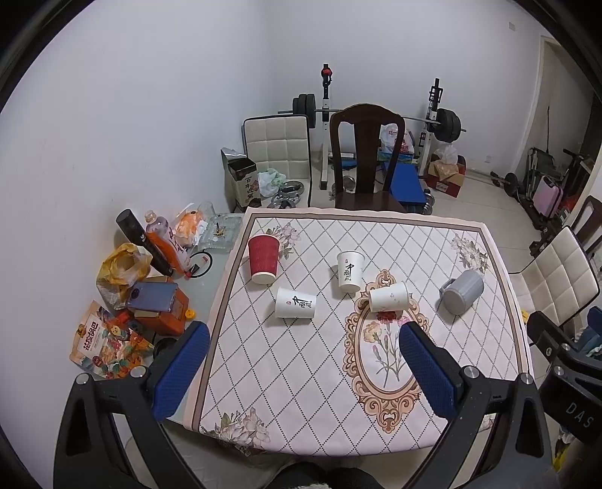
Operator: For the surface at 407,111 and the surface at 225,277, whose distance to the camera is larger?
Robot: surface at 407,111
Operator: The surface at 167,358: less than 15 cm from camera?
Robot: yep
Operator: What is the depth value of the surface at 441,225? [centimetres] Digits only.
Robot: 70.0
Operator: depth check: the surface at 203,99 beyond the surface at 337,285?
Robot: yep
